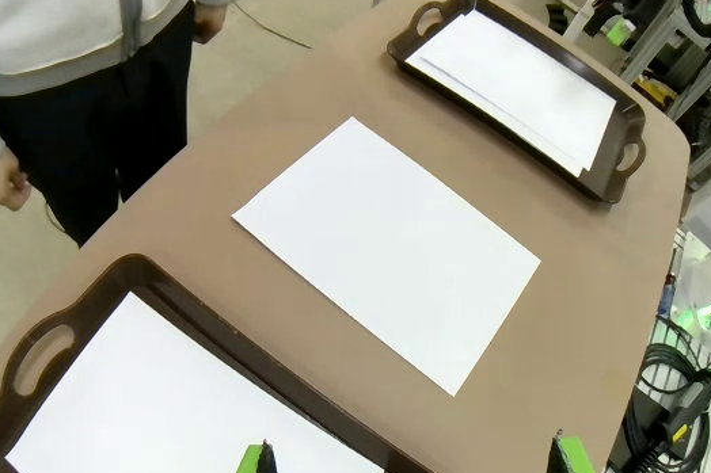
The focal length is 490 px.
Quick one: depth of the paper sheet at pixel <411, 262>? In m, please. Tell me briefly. The camera sees the paper sheet at pixel <411, 262> at a depth of 0.529 m.
